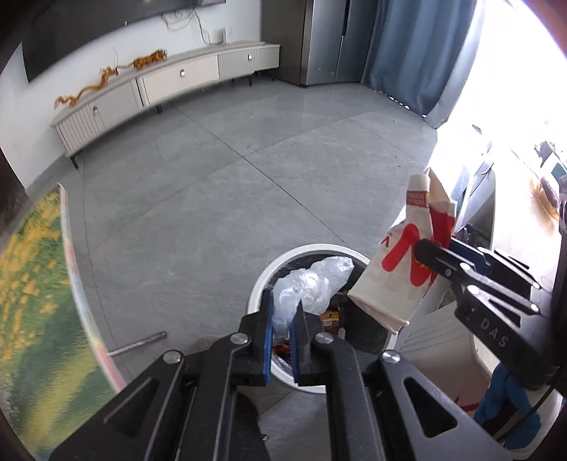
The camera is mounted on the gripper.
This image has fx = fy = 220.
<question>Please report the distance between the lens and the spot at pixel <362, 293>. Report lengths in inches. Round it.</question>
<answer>roughly 6 in</answer>
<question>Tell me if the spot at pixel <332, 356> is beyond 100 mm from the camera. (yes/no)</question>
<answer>no</answer>
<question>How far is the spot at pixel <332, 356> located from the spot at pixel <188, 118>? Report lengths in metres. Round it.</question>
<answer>roughly 1.46 m</answer>
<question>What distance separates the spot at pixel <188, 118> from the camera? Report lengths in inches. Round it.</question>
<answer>roughly 45 in</answer>
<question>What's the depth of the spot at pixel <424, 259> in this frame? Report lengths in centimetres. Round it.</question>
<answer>roughly 13 cm</answer>
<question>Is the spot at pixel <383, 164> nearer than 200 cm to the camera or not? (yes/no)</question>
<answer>yes</answer>
